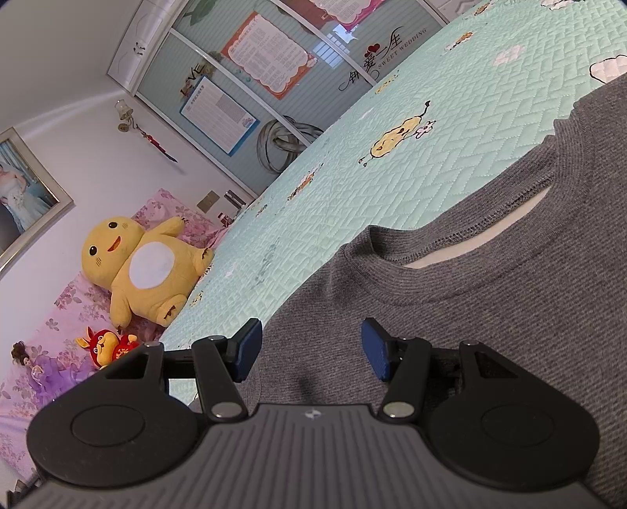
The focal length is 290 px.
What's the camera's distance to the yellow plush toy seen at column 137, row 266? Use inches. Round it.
41
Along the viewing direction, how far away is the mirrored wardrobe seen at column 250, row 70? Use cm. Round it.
178
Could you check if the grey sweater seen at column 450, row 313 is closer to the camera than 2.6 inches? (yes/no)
No.
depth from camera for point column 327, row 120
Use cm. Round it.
194
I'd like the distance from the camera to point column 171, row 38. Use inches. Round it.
64
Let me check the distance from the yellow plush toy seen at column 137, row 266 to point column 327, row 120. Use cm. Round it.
158
